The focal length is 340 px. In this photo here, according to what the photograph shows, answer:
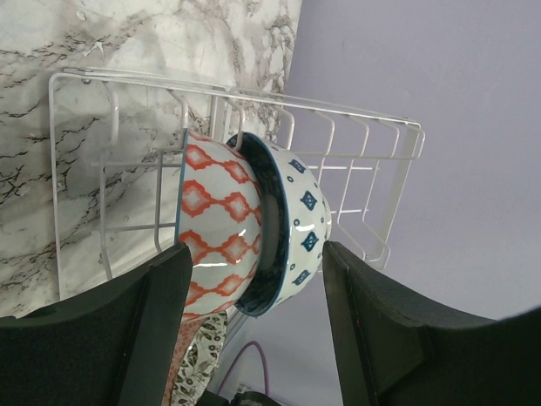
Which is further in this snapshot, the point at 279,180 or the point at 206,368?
the point at 206,368

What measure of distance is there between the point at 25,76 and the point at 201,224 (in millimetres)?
120

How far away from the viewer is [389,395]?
7.0 centimetres

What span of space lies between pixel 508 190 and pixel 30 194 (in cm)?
62.5

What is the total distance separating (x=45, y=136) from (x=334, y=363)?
0.714 metres

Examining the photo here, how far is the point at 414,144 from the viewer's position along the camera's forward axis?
13.27 inches

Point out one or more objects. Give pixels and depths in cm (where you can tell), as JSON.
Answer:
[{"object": "blue bowl", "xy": [300, 220], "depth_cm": 18.1}, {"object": "rack", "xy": [365, 162]}, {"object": "orange bowl", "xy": [219, 227], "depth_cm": 15.9}]

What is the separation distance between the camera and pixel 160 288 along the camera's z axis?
4.21 inches

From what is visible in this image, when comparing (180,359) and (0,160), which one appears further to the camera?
(180,359)

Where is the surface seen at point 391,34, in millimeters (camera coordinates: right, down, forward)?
(196, -273, 550)

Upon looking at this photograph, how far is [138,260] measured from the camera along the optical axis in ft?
1.004

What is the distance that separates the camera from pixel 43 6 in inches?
6.81

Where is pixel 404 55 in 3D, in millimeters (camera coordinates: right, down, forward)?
(218, -240, 551)

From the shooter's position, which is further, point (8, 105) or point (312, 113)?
point (312, 113)

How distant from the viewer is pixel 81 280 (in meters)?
0.245

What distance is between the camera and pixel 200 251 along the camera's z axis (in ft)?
0.512

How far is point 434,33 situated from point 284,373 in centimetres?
74.0

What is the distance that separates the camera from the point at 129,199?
0.272 m
